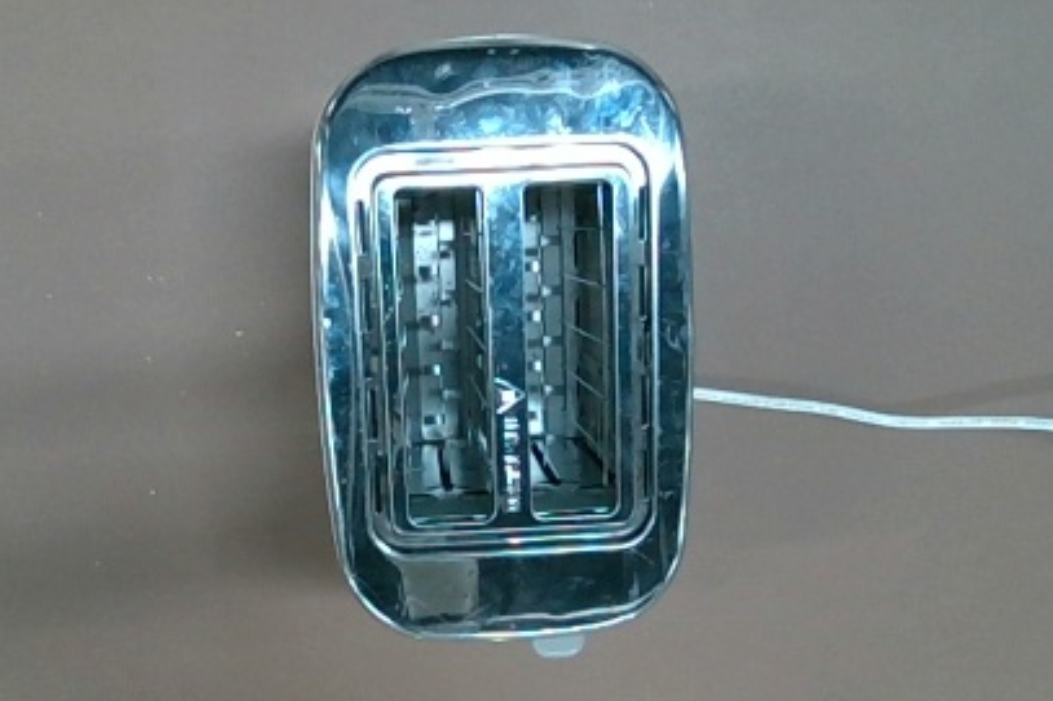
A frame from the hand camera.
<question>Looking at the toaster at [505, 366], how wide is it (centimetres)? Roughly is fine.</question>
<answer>15 cm</answer>
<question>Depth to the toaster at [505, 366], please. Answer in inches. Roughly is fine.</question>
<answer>16 in</answer>
